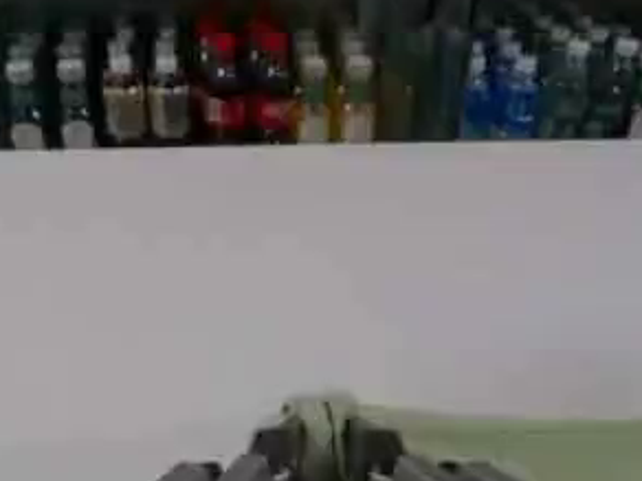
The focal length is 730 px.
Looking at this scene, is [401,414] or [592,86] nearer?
[401,414]

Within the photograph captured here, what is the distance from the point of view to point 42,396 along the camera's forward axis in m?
0.25

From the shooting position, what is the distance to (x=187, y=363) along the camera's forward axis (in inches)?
10.35

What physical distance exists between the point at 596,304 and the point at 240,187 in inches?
6.78

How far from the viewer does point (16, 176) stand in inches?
14.09

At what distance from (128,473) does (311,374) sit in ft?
0.24

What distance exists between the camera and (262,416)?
0.25 m

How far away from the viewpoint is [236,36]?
44.34 inches

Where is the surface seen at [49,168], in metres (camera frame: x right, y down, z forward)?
(-0.139, -0.037, 0.365)

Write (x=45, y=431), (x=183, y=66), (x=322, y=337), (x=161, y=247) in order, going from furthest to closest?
(x=183, y=66), (x=161, y=247), (x=322, y=337), (x=45, y=431)

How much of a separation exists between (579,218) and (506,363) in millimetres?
117

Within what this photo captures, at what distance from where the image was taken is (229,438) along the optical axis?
0.777 ft

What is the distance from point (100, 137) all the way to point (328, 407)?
3.145ft

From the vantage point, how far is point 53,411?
0.24 m

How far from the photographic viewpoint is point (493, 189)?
375 mm

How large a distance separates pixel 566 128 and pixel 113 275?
3.527 feet

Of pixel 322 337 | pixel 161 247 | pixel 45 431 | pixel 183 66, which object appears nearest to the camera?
pixel 45 431

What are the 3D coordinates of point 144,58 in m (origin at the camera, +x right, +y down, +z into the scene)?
(-0.275, -0.280, 1.117)

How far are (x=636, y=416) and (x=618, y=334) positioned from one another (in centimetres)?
4.2

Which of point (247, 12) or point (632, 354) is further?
point (247, 12)

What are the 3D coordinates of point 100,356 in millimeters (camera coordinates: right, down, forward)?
(-82, 43, 262)

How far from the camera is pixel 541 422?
251 mm

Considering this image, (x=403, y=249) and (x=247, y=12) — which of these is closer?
(x=403, y=249)
